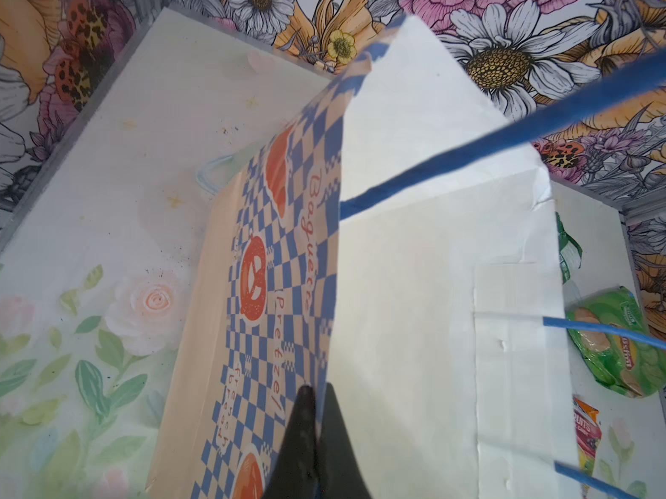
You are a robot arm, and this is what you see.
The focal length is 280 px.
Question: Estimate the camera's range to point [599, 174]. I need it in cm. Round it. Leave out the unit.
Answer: 72

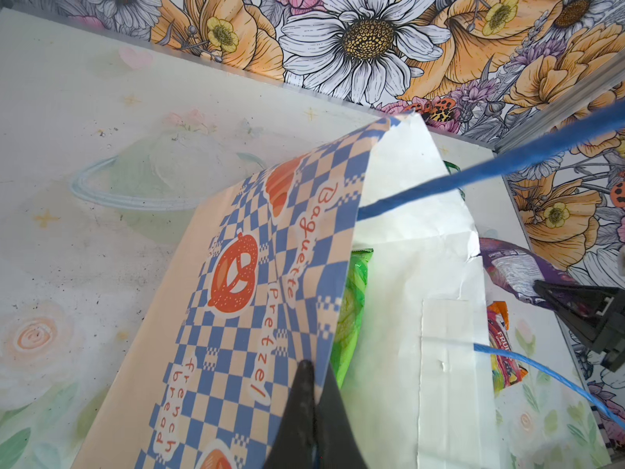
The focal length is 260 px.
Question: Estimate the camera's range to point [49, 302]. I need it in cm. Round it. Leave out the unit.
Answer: 31

